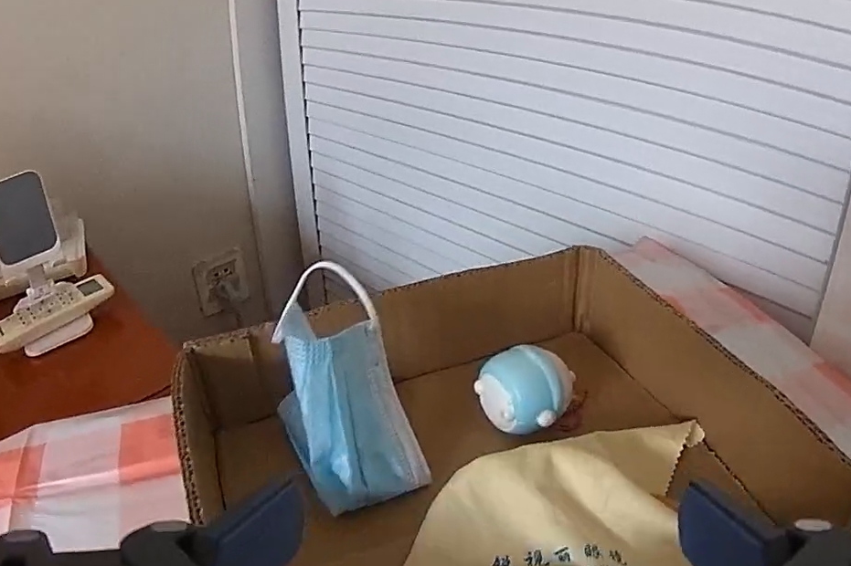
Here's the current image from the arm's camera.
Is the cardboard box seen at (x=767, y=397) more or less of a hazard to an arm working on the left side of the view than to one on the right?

less

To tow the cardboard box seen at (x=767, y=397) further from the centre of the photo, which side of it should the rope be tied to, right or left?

right

